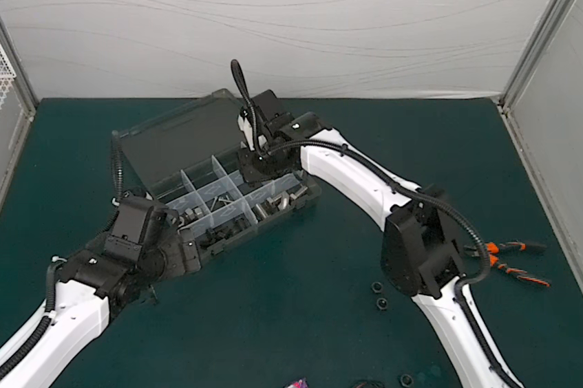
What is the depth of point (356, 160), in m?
0.700
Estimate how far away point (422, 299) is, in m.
0.646
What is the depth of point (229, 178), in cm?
102.9
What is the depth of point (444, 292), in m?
0.648
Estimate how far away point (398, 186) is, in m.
0.648
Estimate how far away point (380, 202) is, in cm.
64.7
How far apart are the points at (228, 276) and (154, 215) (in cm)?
36.1
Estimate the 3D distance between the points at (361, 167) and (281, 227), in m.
0.349
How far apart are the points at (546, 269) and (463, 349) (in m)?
0.432
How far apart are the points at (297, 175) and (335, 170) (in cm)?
7.5
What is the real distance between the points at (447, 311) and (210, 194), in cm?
53.0
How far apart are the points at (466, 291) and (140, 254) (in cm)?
42.6
